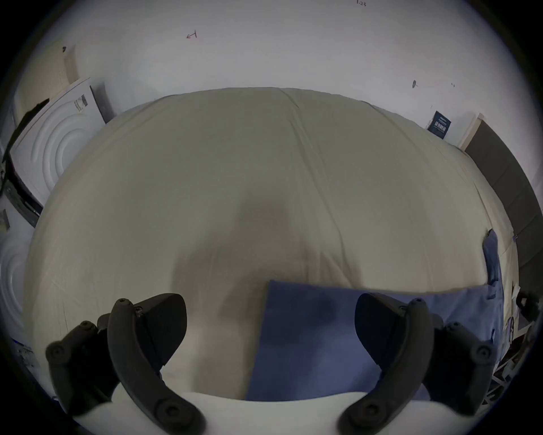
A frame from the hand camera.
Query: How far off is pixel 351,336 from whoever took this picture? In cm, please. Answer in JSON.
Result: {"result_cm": 9.6}
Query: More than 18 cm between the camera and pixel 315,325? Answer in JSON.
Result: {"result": false}
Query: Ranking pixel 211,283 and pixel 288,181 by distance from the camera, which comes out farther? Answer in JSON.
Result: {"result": "pixel 288,181"}
